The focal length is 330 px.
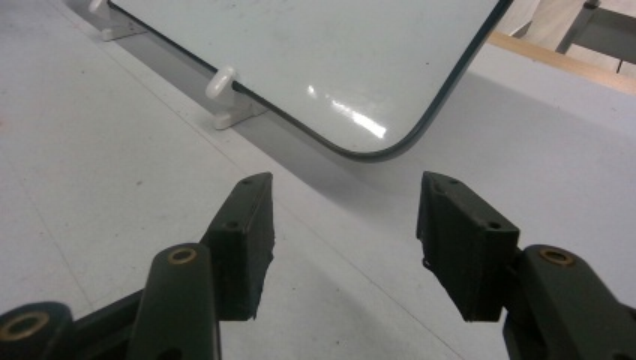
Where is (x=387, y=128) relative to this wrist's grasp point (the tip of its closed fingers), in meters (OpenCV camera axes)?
(0.025, -0.031, 0.044)

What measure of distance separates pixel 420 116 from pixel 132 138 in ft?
0.566

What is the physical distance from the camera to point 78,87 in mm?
237

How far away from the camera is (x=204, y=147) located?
20.2 cm

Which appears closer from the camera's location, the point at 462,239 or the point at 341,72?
the point at 462,239

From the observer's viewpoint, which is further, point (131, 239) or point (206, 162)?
point (206, 162)

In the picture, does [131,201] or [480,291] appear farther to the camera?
[131,201]

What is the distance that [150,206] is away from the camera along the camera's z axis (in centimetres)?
17.0

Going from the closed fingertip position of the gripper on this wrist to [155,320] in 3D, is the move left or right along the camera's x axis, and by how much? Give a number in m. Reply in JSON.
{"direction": "left", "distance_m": 0.035}

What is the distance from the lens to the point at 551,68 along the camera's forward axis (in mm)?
306

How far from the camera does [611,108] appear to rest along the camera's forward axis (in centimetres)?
26.5

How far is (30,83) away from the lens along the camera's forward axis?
236 millimetres

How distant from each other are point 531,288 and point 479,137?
0.191 m

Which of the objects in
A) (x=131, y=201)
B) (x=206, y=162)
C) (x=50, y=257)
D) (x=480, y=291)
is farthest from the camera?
(x=206, y=162)

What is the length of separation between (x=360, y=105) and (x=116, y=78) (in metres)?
0.199

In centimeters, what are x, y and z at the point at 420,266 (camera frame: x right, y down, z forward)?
(5.0, 4.2, 15.7)

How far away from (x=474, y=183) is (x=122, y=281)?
19.4 cm

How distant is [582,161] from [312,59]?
0.194 metres

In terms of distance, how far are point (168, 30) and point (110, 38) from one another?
9.5 cm

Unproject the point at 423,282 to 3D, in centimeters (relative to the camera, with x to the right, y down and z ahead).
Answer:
(5.0, 4.8, 15.1)

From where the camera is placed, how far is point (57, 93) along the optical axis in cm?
22.9

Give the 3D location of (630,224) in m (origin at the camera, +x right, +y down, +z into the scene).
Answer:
(0.178, 0.025, 0.184)

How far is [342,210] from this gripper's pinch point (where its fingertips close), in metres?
0.065

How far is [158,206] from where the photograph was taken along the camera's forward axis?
0.170 m

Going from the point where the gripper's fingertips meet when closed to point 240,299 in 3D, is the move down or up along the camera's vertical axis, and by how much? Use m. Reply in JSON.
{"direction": "down", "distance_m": 0.021}

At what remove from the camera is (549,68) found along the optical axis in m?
0.306

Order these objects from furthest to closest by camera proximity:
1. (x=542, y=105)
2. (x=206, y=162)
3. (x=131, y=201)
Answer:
1. (x=542, y=105)
2. (x=206, y=162)
3. (x=131, y=201)
